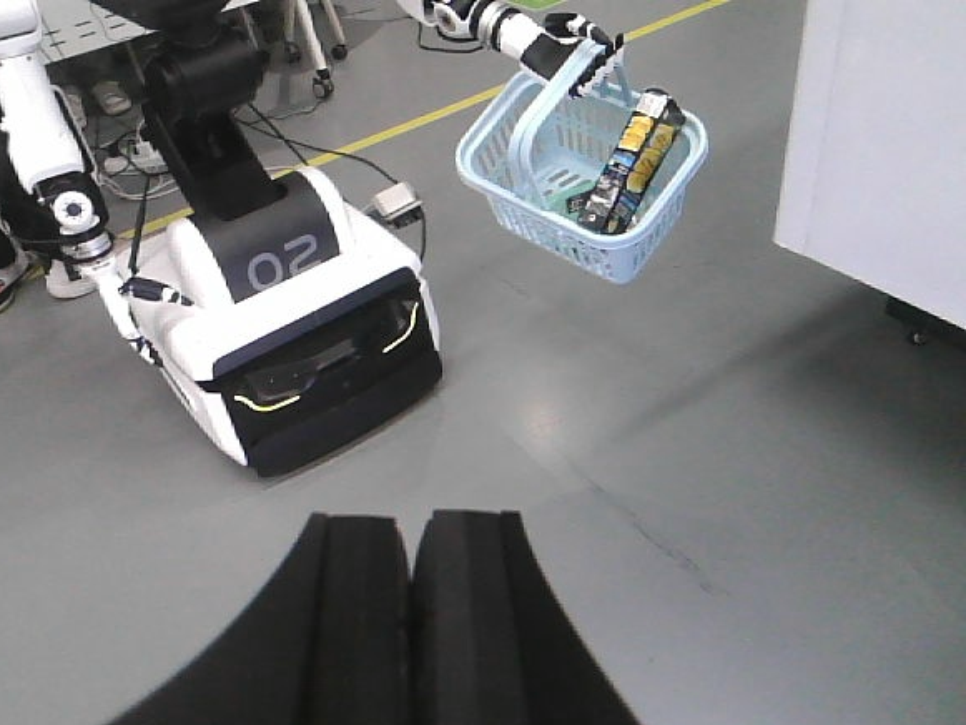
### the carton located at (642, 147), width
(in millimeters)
About 63 mm, judging by the image.

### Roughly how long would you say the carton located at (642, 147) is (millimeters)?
Estimated 190 mm.

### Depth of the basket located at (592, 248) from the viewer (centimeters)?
107.2 cm.

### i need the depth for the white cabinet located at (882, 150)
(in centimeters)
Around 95.9 cm.

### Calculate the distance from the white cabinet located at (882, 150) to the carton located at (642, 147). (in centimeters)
Somewhere around 27.0 cm.

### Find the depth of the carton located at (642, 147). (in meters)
I'd estimate 1.048 m.

